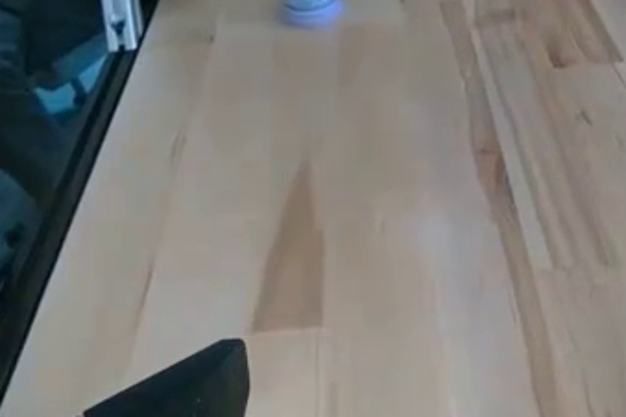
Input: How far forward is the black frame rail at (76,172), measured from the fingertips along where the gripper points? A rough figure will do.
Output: 23 centimeters forward.
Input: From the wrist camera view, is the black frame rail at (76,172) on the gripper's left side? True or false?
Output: True.
